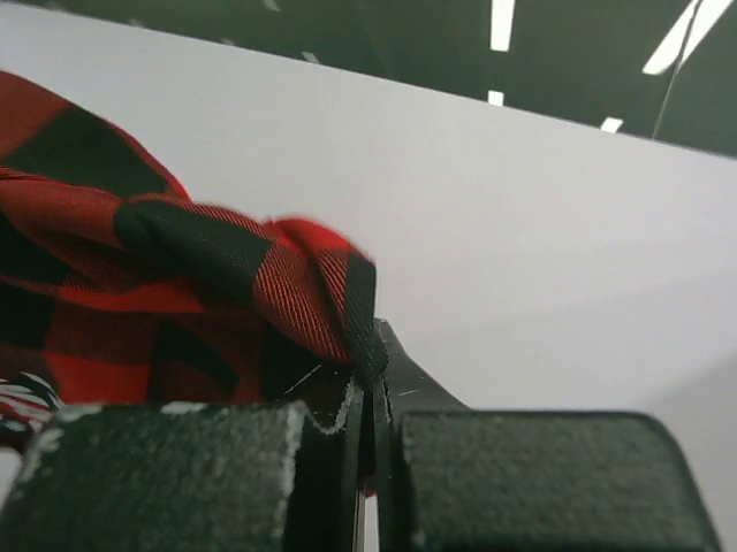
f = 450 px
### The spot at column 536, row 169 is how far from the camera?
0.425 m

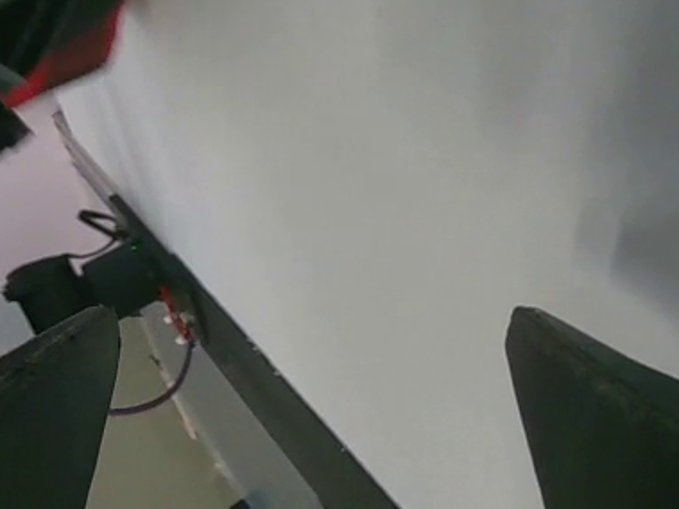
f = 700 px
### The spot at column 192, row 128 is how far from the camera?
0.408 m

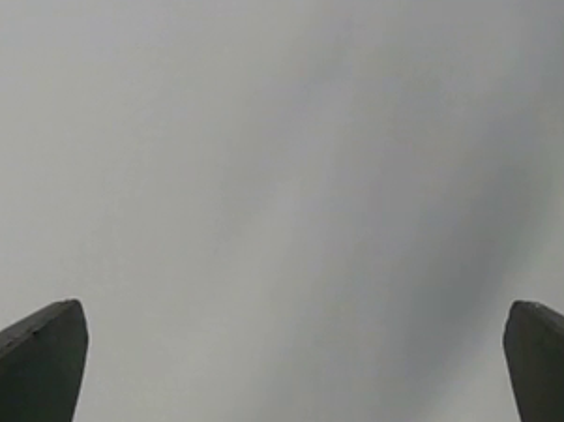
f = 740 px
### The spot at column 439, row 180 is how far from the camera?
0.385 m

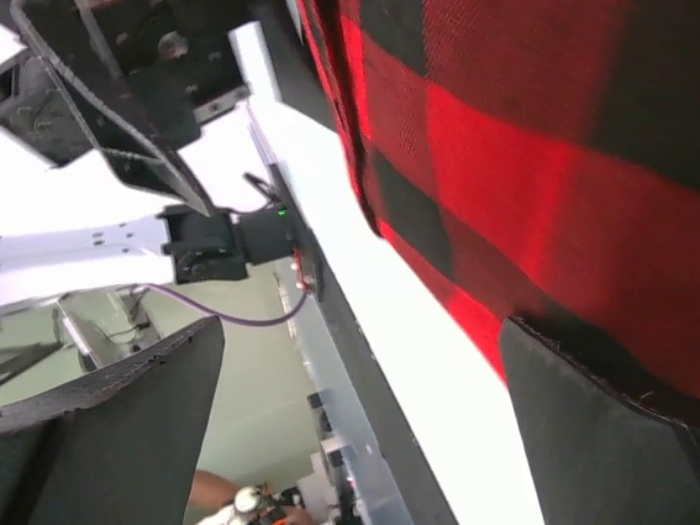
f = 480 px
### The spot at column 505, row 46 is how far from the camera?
0.098 m

